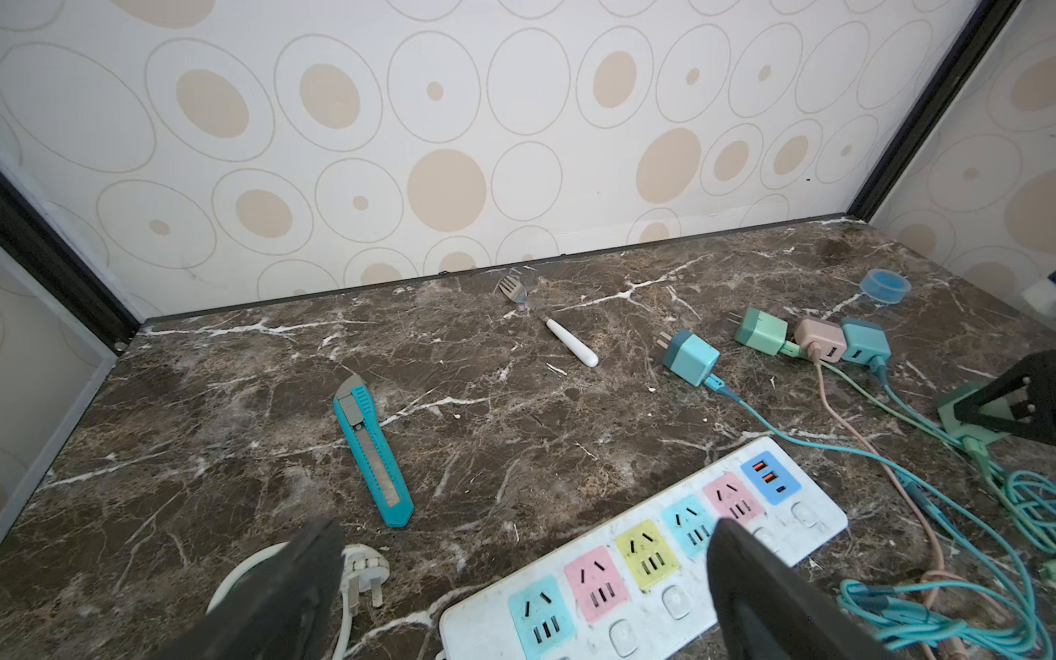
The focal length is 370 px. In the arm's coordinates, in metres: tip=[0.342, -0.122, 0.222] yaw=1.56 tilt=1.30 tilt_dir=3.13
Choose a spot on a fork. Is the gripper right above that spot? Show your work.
Fork: at (511, 285)
Spot straight below the gripper: below the image
Error right in the image: about -0.008 m
Error up in the image: about 0.365 m
Image right, in the arm's axes = (cos(yaw), sin(yaw)) = (cos(1.56), sin(1.56)) = (0.011, 1.000)
Image up, in the arm's axes = (-sin(yaw), cos(yaw)) = (-1.000, 0.011)
Move = error right * image right + error up * image up = -0.008 * (0.011, 1.000) + 0.365 * (-1.000, 0.011) = (-0.365, -0.004) m
Target = tip + move = (0.342, -0.122) + (-0.365, -0.004) = (-0.023, -0.126) m
Length of the move = sqrt((-0.365)^2 + (-0.004)^2) = 0.365 m
Lined up (within 0.02 m)? 0.365 >= 0.02, so no
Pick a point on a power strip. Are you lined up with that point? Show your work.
Power strip: at (614, 597)
Spot straight below the gripper: below the image
Error right in the image: about 0.064 m
Error up in the image: about 0.034 m
Image right, in the arm's axes = (cos(yaw), sin(yaw)) = (cos(1.56), sin(1.56)) = (0.011, 1.000)
Image up, in the arm's axes = (-sin(yaw), cos(yaw)) = (-1.000, 0.011)
Move = error right * image right + error up * image up = 0.064 * (0.011, 1.000) + 0.034 * (-1.000, 0.011) = (-0.033, 0.064) m
Target = tip + move = (0.342, -0.122) + (-0.033, 0.064) = (0.309, -0.058) m
Length of the move = sqrt((-0.033)^2 + 0.064^2) = 0.072 m
Lined up (within 0.02 m)? 0.072 >= 0.02, so no
